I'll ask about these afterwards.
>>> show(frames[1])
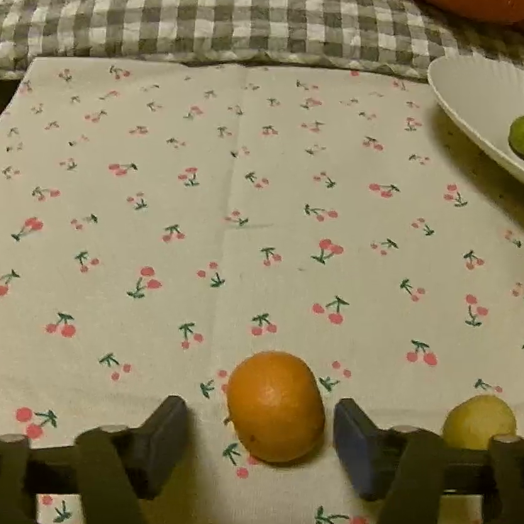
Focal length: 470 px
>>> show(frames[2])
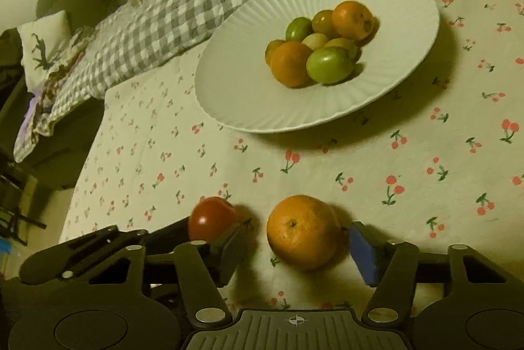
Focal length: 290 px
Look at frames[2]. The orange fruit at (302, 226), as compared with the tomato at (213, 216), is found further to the right in the image.
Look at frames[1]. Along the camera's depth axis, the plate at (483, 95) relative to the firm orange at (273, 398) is farther.
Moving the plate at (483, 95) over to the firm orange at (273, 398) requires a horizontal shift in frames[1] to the left.
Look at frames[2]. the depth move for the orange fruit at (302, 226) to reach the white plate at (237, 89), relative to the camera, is farther
